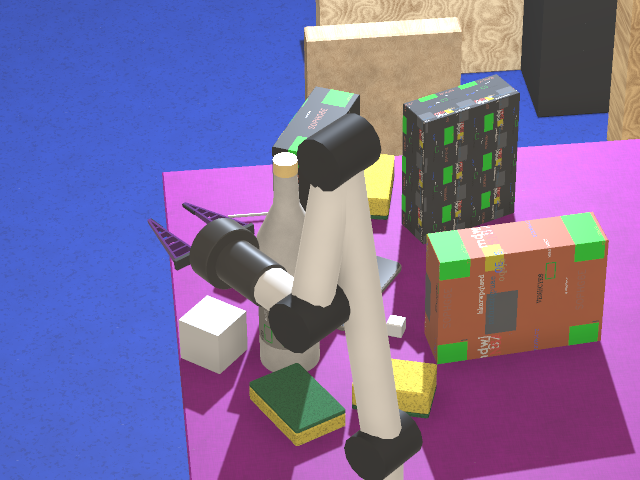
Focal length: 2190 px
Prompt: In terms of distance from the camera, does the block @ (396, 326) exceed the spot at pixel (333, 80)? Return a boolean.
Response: false

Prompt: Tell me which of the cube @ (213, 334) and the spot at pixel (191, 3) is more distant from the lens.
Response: spot at pixel (191, 3)

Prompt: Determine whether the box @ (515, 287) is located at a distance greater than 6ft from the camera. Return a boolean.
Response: true

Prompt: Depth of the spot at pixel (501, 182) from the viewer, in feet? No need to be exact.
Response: 10

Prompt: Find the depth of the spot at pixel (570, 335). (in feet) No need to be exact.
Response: 9

